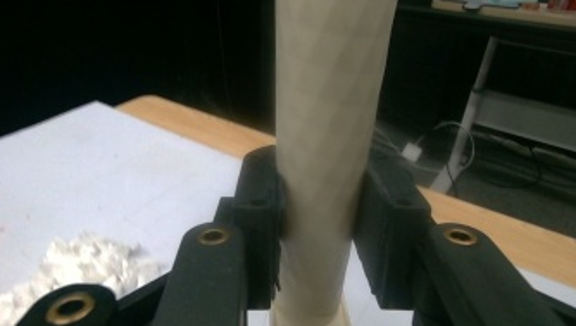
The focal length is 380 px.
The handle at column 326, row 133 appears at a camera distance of 8 cm.
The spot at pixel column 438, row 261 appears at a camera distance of 7 cm.
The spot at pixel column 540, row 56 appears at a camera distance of 129 cm.
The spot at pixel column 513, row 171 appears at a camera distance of 166 cm.
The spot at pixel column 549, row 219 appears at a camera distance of 140 cm.
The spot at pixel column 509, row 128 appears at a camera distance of 146 cm.
